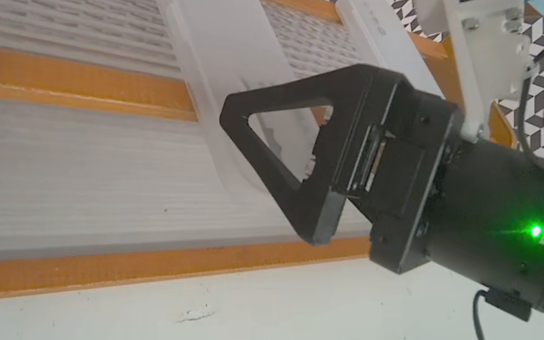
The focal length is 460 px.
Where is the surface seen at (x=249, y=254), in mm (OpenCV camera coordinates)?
(-20, 66, 406)

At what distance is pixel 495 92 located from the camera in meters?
0.214

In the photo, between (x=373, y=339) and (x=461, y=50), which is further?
(x=373, y=339)

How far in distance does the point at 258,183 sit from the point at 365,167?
0.207 ft

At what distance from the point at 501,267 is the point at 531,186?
0.103 ft

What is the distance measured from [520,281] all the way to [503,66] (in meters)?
0.088

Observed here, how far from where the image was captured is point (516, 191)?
18.3 cm

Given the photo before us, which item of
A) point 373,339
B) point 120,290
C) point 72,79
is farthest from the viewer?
point 373,339

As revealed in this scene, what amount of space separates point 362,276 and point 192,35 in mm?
345

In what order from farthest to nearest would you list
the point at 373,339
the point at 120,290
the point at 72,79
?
the point at 373,339 → the point at 120,290 → the point at 72,79

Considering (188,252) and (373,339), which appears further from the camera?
(373,339)

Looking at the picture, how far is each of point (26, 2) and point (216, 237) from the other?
24.5 centimetres

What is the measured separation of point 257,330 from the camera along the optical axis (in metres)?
0.405

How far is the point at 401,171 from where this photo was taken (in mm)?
185

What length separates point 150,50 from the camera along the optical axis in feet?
0.835

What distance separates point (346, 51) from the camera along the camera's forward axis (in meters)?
0.406

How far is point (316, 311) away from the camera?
0.454m

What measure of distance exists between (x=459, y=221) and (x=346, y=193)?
0.153ft

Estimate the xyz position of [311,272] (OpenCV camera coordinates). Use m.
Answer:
(0.037, 0.092, 0.472)

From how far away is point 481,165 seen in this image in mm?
191

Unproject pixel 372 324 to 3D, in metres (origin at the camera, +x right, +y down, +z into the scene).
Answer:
(0.099, 0.142, 0.490)

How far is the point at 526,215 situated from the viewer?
18.0 cm
